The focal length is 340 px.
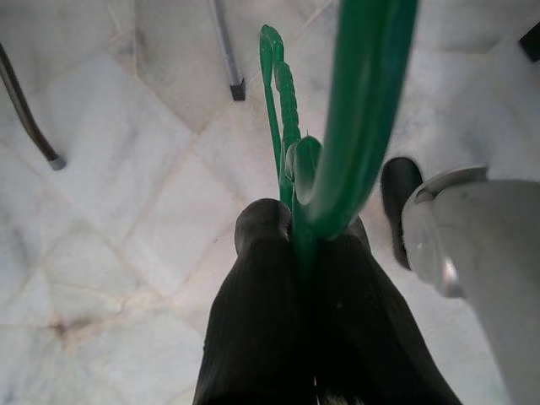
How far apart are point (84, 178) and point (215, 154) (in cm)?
28.0

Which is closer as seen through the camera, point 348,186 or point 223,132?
point 348,186

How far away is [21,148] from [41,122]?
73 millimetres

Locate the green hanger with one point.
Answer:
(337, 143)

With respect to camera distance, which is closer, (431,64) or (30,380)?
(431,64)

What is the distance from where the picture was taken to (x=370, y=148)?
0.08m

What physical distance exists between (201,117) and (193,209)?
0.570 feet

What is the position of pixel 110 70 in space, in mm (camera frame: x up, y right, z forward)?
(262, -309, 655)

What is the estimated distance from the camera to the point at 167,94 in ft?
2.10

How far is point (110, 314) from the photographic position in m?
0.71

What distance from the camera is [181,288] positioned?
0.68m

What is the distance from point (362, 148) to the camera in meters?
0.08

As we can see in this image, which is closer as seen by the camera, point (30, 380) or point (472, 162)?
point (472, 162)

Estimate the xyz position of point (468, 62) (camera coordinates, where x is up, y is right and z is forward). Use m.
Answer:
(0.239, 0.330, 0.561)

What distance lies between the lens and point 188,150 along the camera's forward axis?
0.65m

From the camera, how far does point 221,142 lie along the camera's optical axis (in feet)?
2.08

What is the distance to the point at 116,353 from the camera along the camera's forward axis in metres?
0.71

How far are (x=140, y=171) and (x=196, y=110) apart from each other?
0.536 ft
